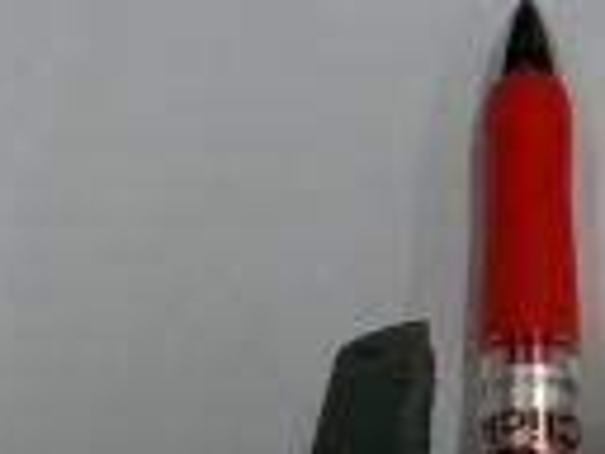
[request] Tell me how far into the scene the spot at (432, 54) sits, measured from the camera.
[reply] about 15 centimetres
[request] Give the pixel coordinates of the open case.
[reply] no open case in view
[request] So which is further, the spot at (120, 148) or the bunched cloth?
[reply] no bunched cloth in this image
